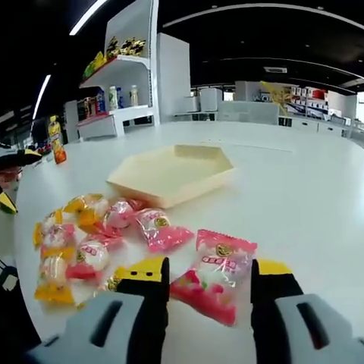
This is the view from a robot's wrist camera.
Estimate the camera's range to the surface at [150, 179]. Tell me briefly. Estimated at 27.3 cm.
Who is nearer to the camera, the pink marshmallow packet at [215, 283] or the bowl at [171, 176]? Tell me briefly. The pink marshmallow packet.
What's the distance from my viewpoint to the surface at [85, 210]? Answer in a sentence. It's about 18.6 cm away.
From this vantage point, how far off is the surface at [159, 126]? Tell me briefly. Looks like 103.7 cm.
In three-dimensional space, how far apart are the bowl at [171, 176] and the pink marshmallow packet at [215, 283]? Tell me briefly. Around 20.6 cm, point to point.
Could you estimate how far the surface at [113, 269] is from the camera? Tell me briefly. Depth: 12.5 cm.
Could you tell me how far apart the surface at [113, 269] and the surface at [85, 210] really are? Answer in a sentence. That's roughly 9.9 cm.
Which has the larger depth value, the surface at [336, 178] or the surface at [273, 251]? Answer in a sentence. That would be the surface at [336, 178].
